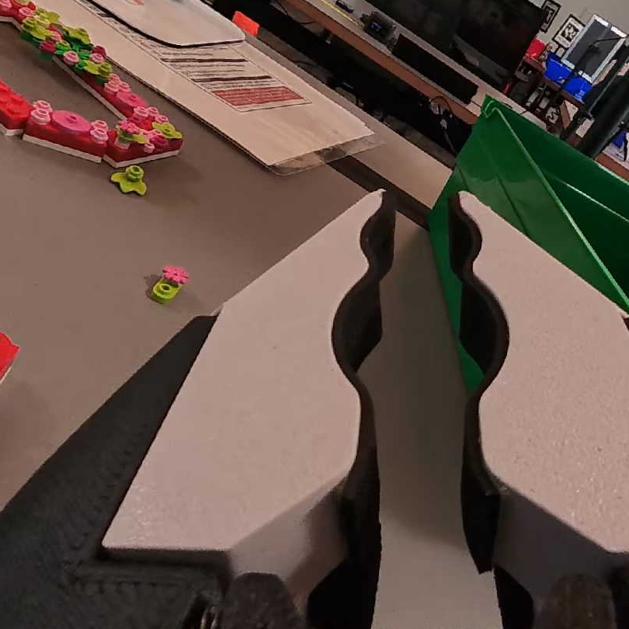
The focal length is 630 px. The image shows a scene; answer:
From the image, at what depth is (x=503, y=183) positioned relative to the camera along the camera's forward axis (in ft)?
1.121

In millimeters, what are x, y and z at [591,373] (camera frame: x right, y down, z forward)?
(38, 8, 81)

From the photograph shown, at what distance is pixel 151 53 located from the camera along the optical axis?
0.451 meters

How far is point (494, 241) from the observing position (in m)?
0.108

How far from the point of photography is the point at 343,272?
10.6 cm

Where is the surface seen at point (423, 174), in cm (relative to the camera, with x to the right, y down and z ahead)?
(10.6, -13.1, 55.0)

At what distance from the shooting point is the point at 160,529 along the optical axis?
0.073m

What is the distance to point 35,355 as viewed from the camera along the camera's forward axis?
215 millimetres

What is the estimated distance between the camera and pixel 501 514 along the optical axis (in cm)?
7.0

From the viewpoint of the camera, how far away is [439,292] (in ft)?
1.256

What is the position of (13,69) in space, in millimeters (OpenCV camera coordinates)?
(-147, -128, 342)

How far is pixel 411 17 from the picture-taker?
262.7 centimetres
